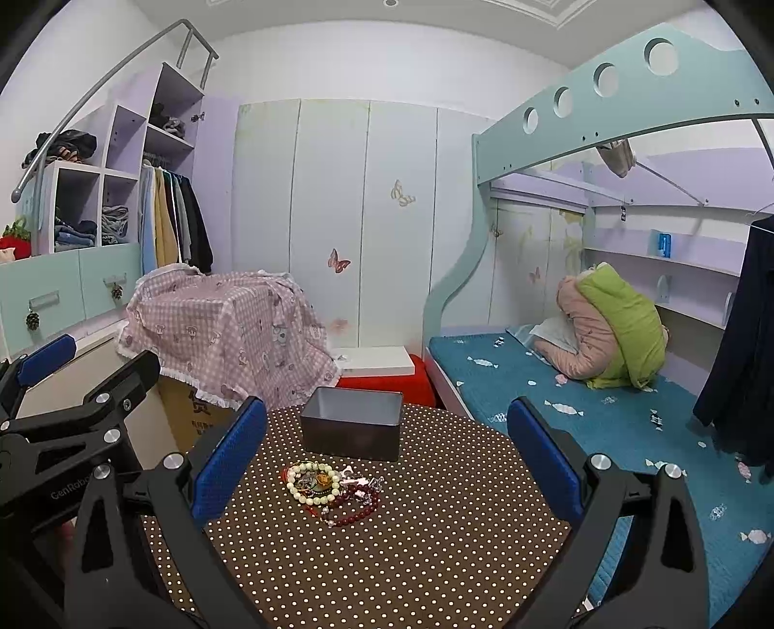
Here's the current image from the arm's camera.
- For the sentence 'the white board seen at (399,204) is ___ than the box seen at (342,422)', which word would give a wrong statement, smaller or bigger?
= smaller
- Of the right or left border of the picture, which does the pink checked cloth seen at (232,335) sit away from?
= right
- For a narrow frame that holds only half the photo, right or left, which half should go in so the part of the pink checked cloth seen at (232,335) is excluded?
= right
